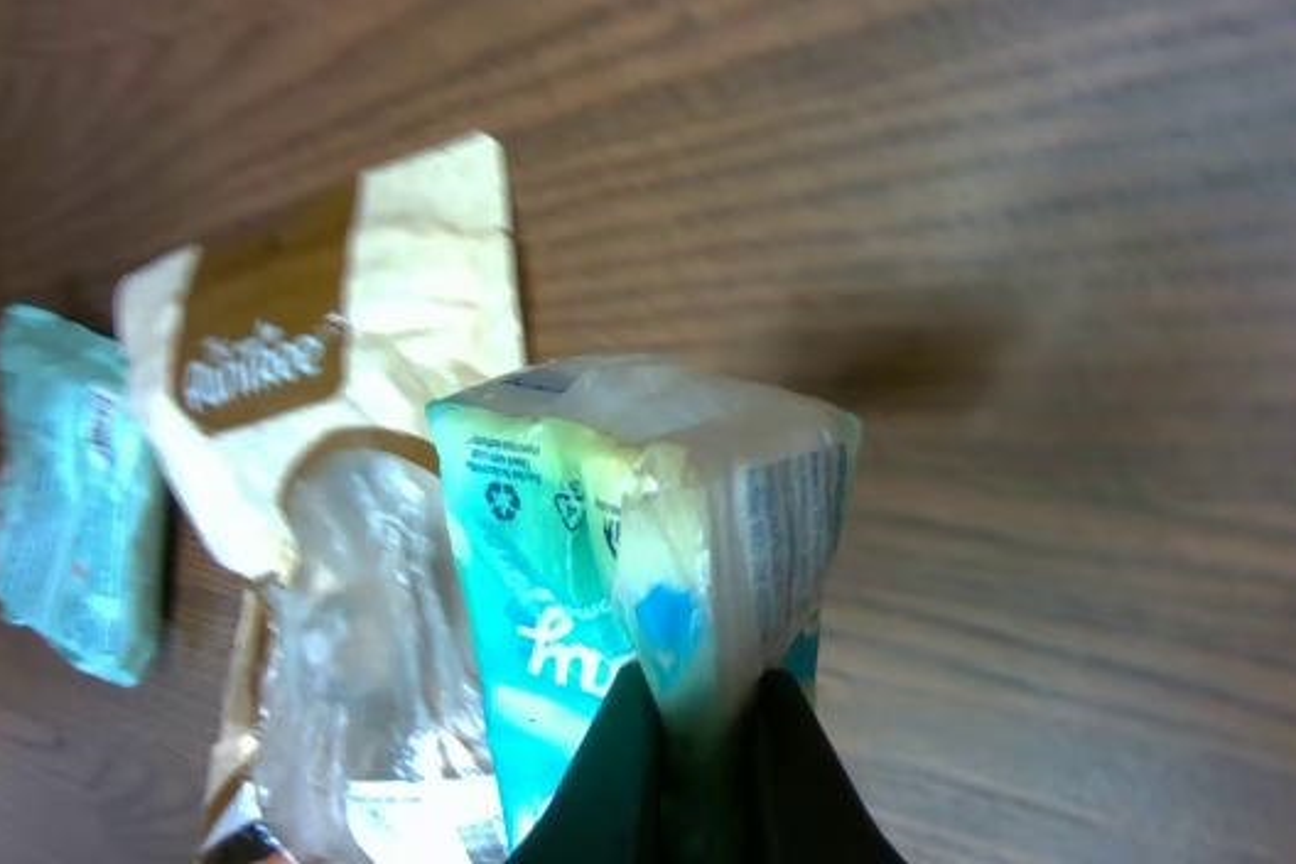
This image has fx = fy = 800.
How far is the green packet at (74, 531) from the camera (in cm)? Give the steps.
Physical size ≈ 12.5 cm
Opposite edges: (69, 662), (82, 328)
Size in the image = √((82 - 69)² + (662 - 328)²) = 334 px
Distance = focal length · physical size / size in the image = 800 · 12.5 / 334 = 29.9 cm
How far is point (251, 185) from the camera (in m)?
0.249
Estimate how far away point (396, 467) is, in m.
0.200
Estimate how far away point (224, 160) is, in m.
0.252
